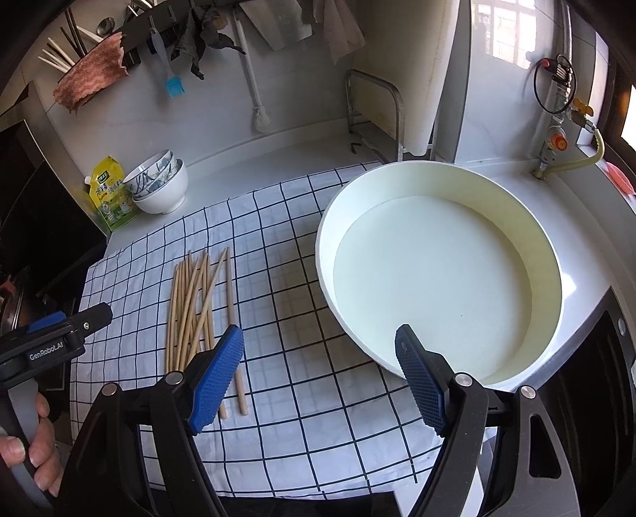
1. Quick one: depth of pixel column 390, row 132?
A: 166 mm B: 351 mm
B
2. what is distance of pixel column 371, row 436 to the camera
A: 194 mm B: 350 mm
A
3. Need the farther of pixel column 319, row 333 and pixel column 395, row 457 from the camera.
A: pixel column 395, row 457 B: pixel column 319, row 333
B
4. Estimate the distance from the camera to pixel column 349, row 443.
A: 40 mm B: 88 mm C: 422 mm D: 193 mm
D
5. Depth reading at pixel column 355, row 304?
A: 362 mm B: 517 mm C: 254 mm D: 178 mm
C
6. What's the distance to pixel column 497, row 374 from the camera position?
A: 105 mm B: 300 mm C: 178 mm
C
7. Quick check: how far is pixel column 390, row 132 from pixel column 349, row 443?
A: 675 mm B: 1598 mm C: 1039 mm D: 439 mm
D
